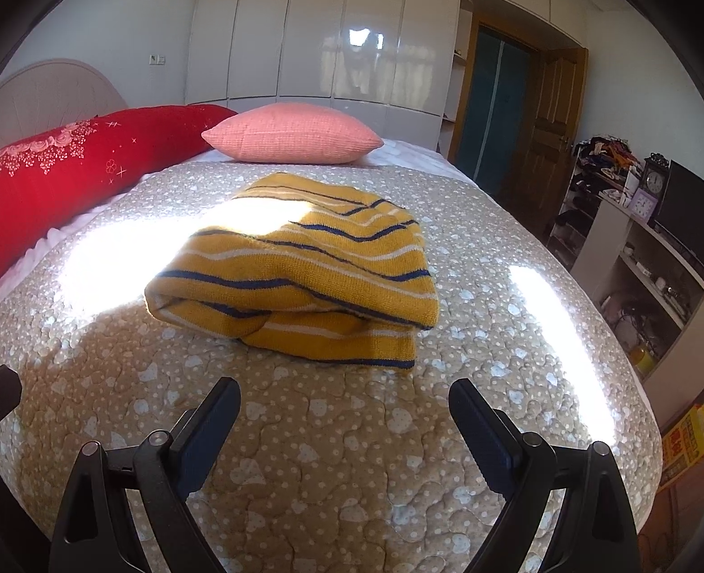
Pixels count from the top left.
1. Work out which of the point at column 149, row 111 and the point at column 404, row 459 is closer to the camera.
the point at column 404, row 459
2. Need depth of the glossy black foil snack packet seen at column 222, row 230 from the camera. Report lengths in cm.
There isn't a glossy black foil snack packet in this view.
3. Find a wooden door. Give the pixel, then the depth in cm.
column 548, row 123, 183.7 centimeters
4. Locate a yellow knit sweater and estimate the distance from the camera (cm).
column 305, row 280, 16.0 centimeters
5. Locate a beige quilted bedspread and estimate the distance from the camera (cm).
column 350, row 442, 13.7 centimeters
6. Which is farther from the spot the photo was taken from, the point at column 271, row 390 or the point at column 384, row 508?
the point at column 271, row 390
